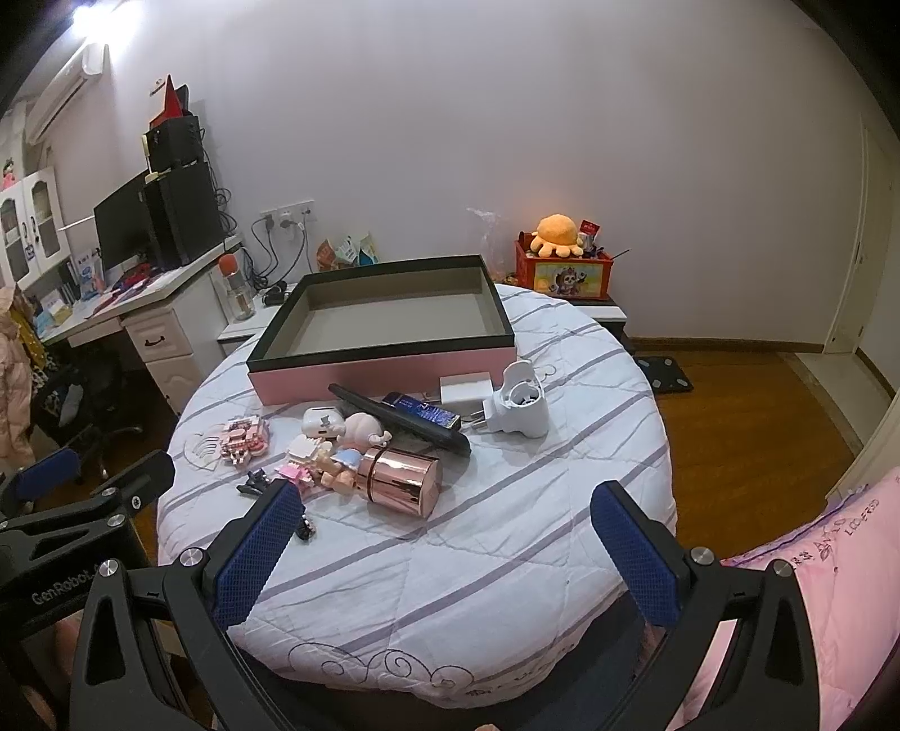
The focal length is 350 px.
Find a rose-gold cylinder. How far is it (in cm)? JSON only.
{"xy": [401, 481], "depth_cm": 23.2}
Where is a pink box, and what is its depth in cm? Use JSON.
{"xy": [395, 326], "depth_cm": 45.6}
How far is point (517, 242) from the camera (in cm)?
120.7
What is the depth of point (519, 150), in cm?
101.7
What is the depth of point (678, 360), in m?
1.493
